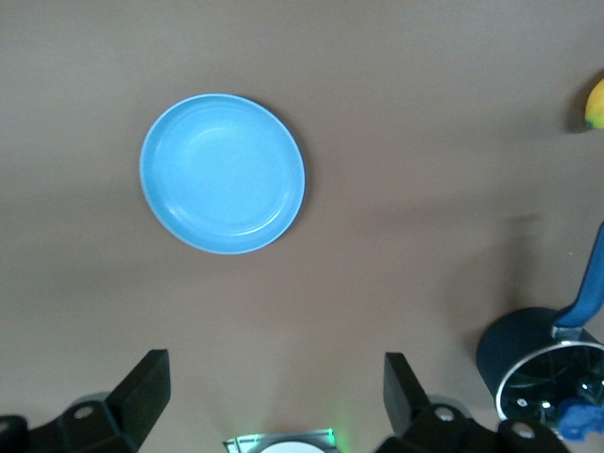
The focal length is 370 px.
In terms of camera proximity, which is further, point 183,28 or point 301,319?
point 301,319

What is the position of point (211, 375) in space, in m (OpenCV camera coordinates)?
(-0.149, 0.237, 0.587)

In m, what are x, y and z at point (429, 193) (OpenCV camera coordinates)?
(0.161, -0.044, 0.469)

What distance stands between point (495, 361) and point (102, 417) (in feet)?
1.727

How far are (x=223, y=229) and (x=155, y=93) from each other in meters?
0.183

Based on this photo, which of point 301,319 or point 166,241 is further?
point 301,319

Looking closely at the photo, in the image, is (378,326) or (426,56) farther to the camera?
(378,326)

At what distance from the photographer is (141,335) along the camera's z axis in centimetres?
56.0

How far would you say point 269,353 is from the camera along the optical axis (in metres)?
0.569

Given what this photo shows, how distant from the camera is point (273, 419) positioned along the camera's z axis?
0.622m

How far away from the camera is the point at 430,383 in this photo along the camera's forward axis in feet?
1.930

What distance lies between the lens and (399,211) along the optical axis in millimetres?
479

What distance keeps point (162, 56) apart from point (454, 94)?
33.9 cm

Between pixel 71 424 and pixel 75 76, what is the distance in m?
0.445

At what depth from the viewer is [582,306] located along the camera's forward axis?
0.427 meters

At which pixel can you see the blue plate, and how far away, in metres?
(223,173), 0.454 metres

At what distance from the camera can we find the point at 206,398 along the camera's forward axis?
0.606 m

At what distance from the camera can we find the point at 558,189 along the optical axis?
464 mm
